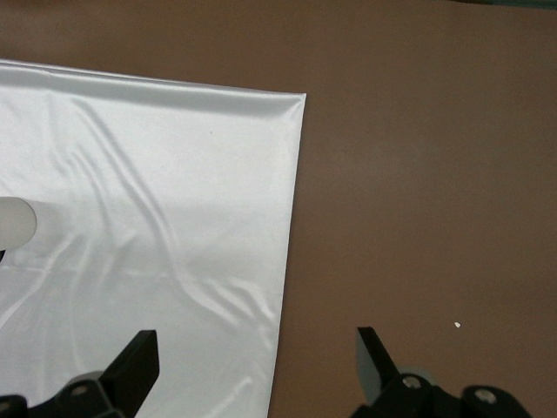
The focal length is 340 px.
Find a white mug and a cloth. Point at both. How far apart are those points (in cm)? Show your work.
White mug: at (18, 219), depth ≈ 56.8 cm
Cloth: at (155, 182), depth ≈ 56.7 cm
Gap across the image ≈ 24.3 cm
Depth gap = 56.8 − 56.7 = 0.1 cm
Straight-line distance = √(gap across the image² + depth gap²) = √(24.3² + 0.1²) = 24.3 cm
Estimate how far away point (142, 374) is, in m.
0.132
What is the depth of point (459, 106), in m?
0.546
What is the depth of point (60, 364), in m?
0.595
